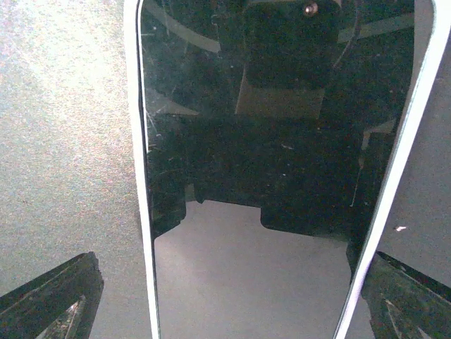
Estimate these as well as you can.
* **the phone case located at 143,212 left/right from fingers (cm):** left 3
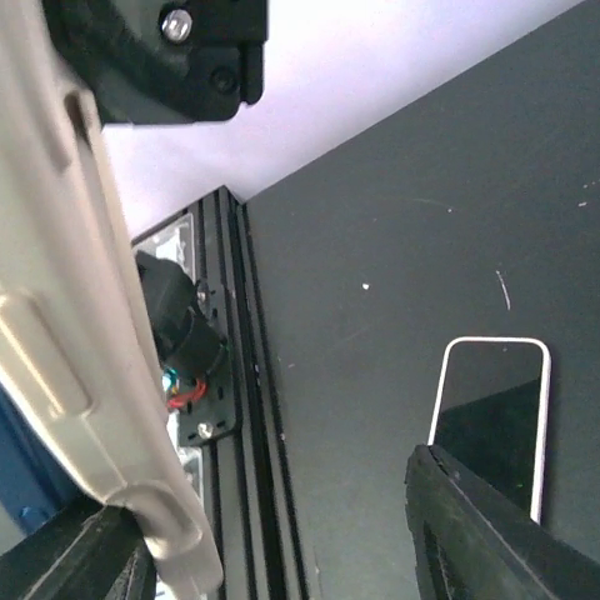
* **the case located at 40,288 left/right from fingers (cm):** left 3
